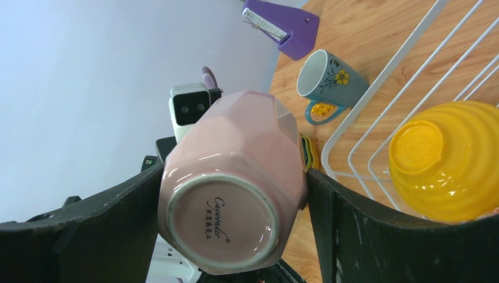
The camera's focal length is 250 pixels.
How wide is the pink mug seen at 233,193 where the fingers would close on it?
About 2.5 inches
How much distance separates the camera from the yellow bowl seen at 444,150?
About 8.7 inches
wondering how long the pink mug seen at 233,193 is
About 4.2 inches
Find the depth of the pink mug seen at 233,193.
About 4.1 inches
